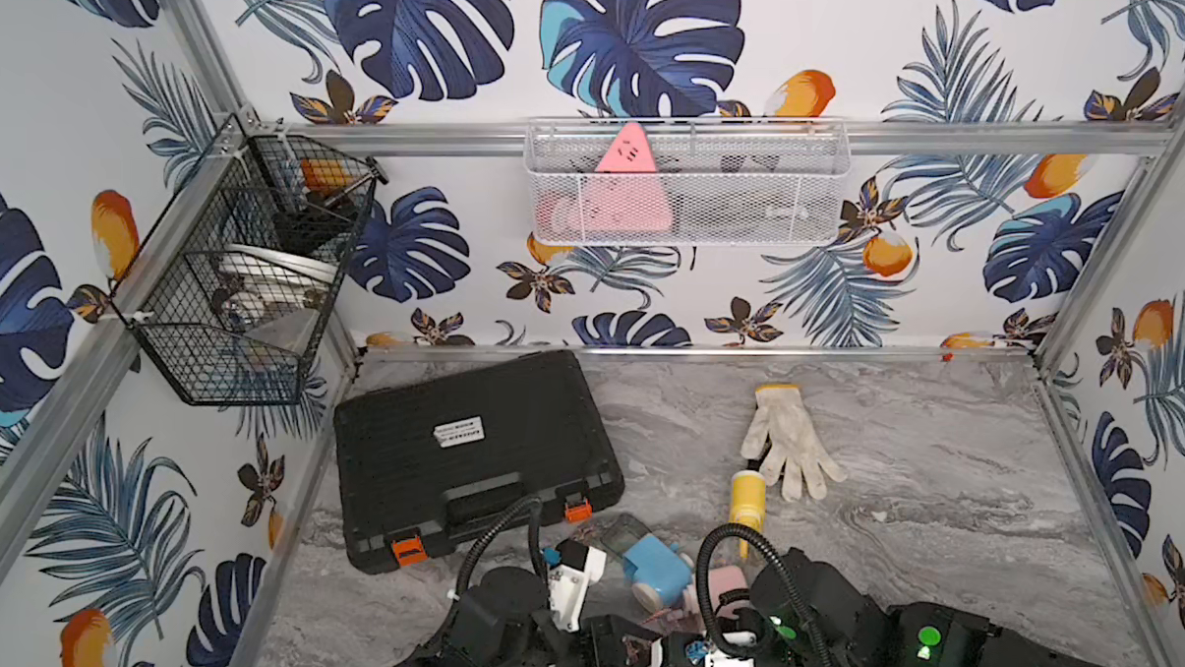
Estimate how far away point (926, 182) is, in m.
1.024
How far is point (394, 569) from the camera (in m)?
0.958
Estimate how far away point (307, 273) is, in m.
0.825
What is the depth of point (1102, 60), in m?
0.891
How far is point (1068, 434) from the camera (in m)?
1.194
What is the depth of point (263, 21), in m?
0.857
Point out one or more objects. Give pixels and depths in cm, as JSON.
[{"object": "pink triangular object", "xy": [625, 193], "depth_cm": 92.3}, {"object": "black wire basket", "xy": [239, 301], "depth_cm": 84.5}, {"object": "black plastic tool case", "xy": [429, 461], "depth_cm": 101.5}, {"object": "white knit work glove", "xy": [796, 452], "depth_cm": 108.2}]
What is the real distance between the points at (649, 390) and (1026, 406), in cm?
60.6
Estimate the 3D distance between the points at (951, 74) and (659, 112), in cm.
36.4
